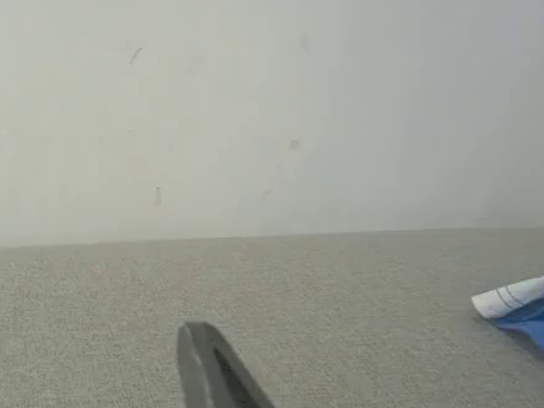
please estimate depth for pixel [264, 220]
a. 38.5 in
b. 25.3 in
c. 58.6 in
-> b.
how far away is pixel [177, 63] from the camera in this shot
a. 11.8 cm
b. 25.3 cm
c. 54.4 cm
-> c.
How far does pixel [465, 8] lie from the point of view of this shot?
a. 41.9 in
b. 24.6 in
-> b.
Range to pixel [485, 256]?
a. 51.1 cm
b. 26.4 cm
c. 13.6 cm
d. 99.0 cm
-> a.
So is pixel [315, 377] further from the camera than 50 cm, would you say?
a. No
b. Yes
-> a.
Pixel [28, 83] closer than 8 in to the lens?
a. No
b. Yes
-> a.
